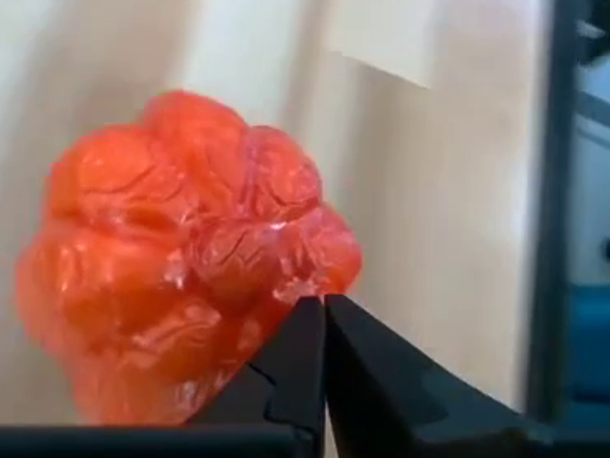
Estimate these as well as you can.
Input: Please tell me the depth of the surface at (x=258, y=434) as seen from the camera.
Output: About 3.5 cm
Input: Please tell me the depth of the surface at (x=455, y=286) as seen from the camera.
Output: About 18.6 cm
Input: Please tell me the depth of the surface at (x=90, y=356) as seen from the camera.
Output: About 10.0 cm
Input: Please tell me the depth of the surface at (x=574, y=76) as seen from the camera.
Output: About 22.9 cm
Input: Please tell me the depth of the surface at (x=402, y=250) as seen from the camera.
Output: About 18.1 cm
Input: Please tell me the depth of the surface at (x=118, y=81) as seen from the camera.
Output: About 15.4 cm
